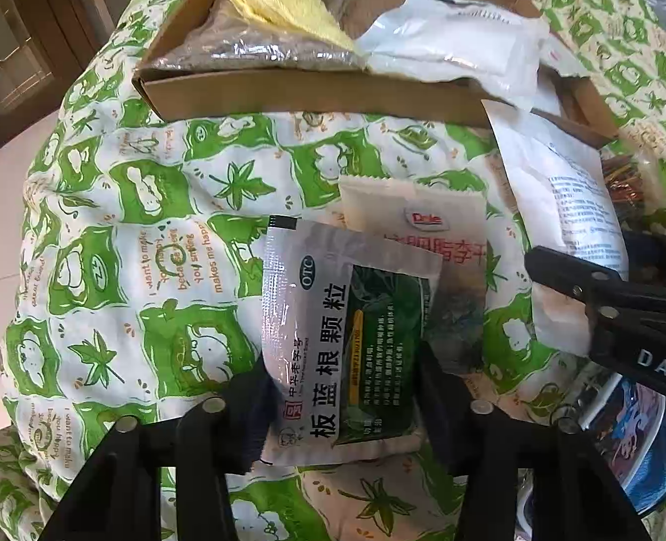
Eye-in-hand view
Compute the depth of the green-and-white quilt at x=116, y=229 in camera coordinates.
Approximately 10.9 cm
The cardboard box at x=300, y=92 or the green herbal sachet at x=345, y=343: which one is nearer the camera?
The green herbal sachet
Looking at this photo, would you say the spot at pixel x=166, y=423 is nearer to the camera than the spot at pixel x=501, y=224? Yes or no?
Yes
